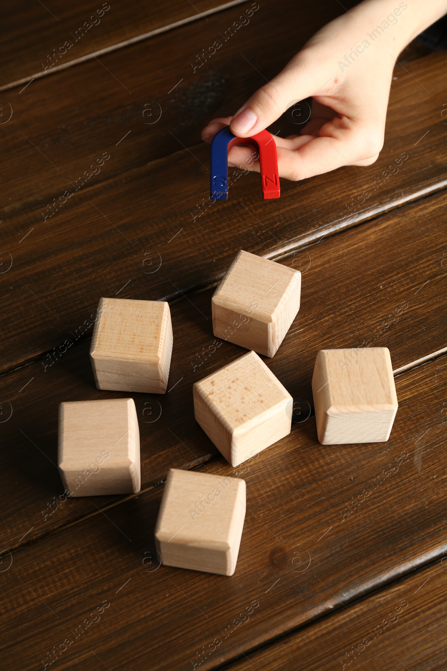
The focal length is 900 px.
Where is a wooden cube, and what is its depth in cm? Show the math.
Position in the image: (242, 408)
Opposite edges: (237, 359), (248, 458)
Size in the image = √((248 − 237)² + (458 − 359)²) = 100 px
True size ≈ 4.6 cm
Distance = focal length × true size / size in the image = 900 × 4.6 / 100 = 41.4 cm
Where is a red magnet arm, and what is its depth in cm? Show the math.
Position in the image: (264, 160)
Opposite edges: (254, 135), (278, 197)
Size in the image = √((278 − 254)² + (197 − 135)²) = 66 px
True size ≈ 3.6 cm
Distance = focal length × true size / size in the image = 900 × 3.6 / 66 = 49.1 cm
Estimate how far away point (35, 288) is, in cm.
48.6
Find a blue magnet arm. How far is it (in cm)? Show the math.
Position in the image: (220, 164)
Opposite edges: (217, 200), (222, 128)
Size in the image = √((222 − 217)² + (200 − 128)²) = 72 px
True size ≈ 3.8 cm
Distance = focal length × true size / size in the image = 900 × 3.8 / 72 = 47.5 cm
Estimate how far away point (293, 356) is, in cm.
45.9
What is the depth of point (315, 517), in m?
0.418
